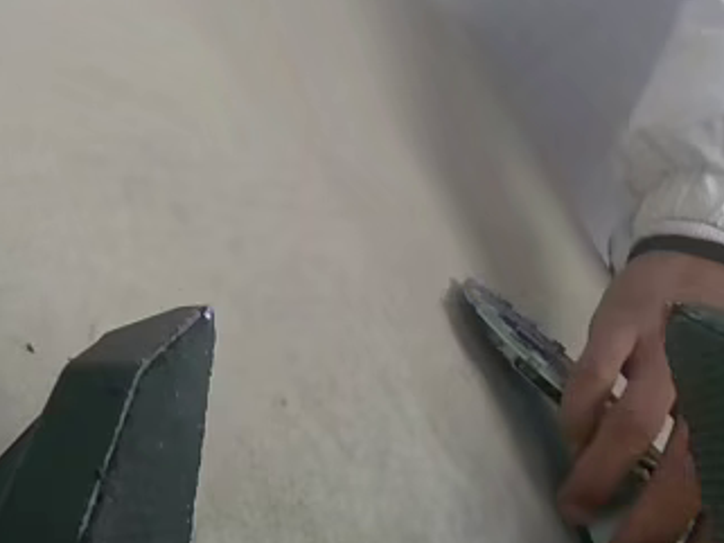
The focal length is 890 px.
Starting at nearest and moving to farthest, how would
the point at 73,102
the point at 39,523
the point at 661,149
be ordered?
the point at 39,523, the point at 73,102, the point at 661,149

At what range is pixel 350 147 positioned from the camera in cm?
38.4

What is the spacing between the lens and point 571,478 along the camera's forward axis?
31.0cm

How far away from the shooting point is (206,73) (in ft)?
1.038

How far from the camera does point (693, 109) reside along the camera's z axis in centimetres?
37.1

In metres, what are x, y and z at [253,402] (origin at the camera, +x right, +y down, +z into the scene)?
(-0.027, 0.032, 0.217)

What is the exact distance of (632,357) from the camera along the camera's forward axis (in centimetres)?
33.1

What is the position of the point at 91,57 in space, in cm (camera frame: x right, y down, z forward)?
(-8.1, -6.4, 26.1)

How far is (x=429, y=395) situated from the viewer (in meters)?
0.300

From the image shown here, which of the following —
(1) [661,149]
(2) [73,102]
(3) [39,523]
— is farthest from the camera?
(1) [661,149]

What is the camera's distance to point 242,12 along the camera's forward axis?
1.261 feet

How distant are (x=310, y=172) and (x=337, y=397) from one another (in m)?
0.113

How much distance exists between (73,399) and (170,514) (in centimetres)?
1.8

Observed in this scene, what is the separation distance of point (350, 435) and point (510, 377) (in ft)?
0.472

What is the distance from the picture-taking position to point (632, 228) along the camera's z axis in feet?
1.278

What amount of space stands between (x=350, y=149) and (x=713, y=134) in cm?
15.0

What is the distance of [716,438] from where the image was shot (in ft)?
0.313

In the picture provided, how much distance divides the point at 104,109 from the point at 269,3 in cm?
19.2

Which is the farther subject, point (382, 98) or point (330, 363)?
point (382, 98)

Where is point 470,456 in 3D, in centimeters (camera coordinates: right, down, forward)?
(3.6, 6.1, 29.5)

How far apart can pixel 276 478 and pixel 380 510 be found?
3.8 cm

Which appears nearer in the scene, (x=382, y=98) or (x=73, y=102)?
(x=73, y=102)

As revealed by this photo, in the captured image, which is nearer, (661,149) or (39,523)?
(39,523)
